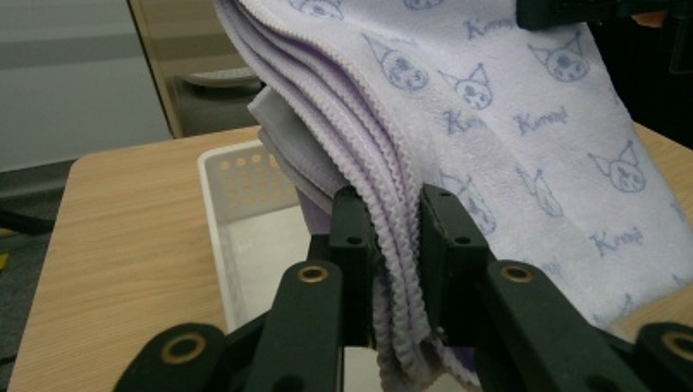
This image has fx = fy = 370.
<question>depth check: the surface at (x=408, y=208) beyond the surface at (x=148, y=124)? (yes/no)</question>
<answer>No.</answer>
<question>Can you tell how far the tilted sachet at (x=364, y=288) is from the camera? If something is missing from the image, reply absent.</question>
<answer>absent</answer>
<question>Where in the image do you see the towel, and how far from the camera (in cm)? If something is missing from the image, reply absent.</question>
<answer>(x=504, y=117), 17.2 cm</answer>
